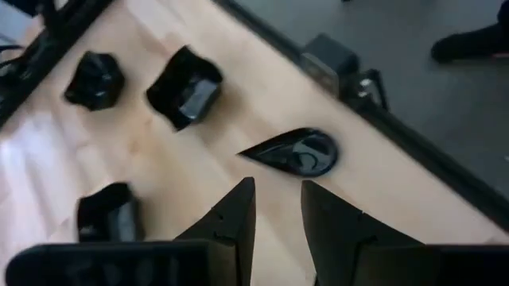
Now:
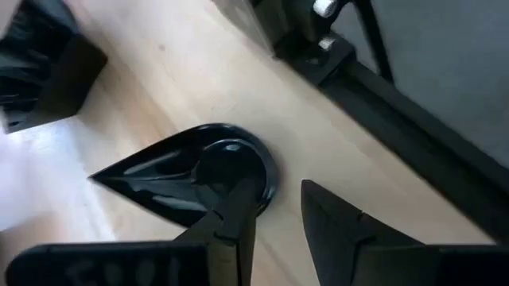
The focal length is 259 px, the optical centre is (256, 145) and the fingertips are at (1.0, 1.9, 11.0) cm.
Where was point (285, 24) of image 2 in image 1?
[343, 83]
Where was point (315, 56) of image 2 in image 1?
[353, 97]
